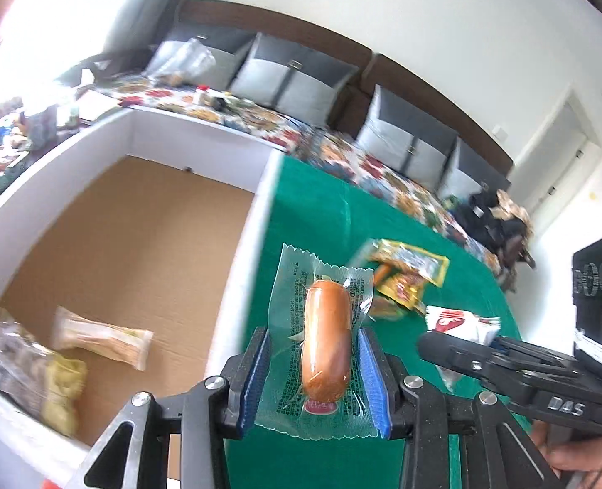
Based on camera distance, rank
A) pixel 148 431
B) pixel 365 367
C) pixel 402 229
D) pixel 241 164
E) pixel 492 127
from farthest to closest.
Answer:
1. pixel 492 127
2. pixel 402 229
3. pixel 241 164
4. pixel 365 367
5. pixel 148 431

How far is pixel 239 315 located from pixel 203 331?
0.100 metres

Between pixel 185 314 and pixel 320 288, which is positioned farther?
pixel 185 314

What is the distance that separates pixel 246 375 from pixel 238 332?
0.103m

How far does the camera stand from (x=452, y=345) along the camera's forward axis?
0.135 m

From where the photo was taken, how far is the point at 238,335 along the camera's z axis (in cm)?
17.5

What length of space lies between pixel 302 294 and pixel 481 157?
1741 mm

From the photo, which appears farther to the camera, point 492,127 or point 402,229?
point 492,127

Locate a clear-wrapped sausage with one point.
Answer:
[325, 340]

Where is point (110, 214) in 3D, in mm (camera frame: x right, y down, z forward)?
(-283, -52, 301)

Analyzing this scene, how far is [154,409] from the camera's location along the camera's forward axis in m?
0.059

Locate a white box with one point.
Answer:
(243, 249)

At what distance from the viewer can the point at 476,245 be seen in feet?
3.687

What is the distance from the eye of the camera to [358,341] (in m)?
0.117

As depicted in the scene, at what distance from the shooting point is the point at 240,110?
1007 millimetres

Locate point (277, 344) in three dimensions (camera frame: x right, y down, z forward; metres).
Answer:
(-0.013, 0.051, 0.125)

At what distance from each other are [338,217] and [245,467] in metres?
0.474

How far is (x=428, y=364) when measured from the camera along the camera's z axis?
1.128 feet

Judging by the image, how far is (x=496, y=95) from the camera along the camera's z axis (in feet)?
3.710

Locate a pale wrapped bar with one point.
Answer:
(102, 336)
